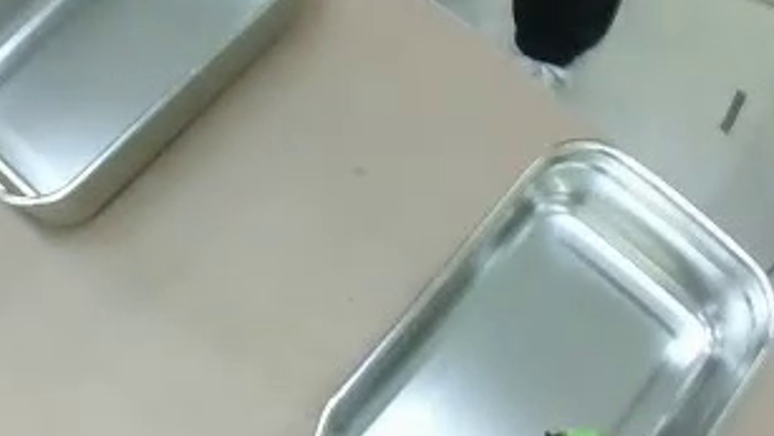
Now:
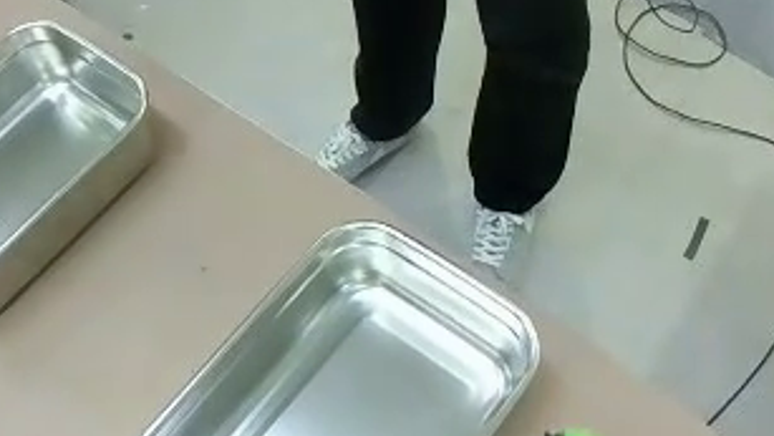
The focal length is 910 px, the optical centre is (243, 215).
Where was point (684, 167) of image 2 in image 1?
[722, 35]
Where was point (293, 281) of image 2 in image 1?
[504, 213]
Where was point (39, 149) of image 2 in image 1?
out of view
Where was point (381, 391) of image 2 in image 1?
[573, 337]
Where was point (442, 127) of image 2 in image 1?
out of view
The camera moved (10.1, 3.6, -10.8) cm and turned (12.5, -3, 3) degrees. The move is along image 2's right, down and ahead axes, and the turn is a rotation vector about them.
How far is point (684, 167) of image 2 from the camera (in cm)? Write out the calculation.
Same point in image 1: (722, 35)
Lens distortion: too large to triangulate
Depth ≈ 152.0 cm
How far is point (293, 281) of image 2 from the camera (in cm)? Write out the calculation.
Same point in image 1: (504, 213)
Lens distortion: too large to triangulate
Depth ≈ 45.5 cm
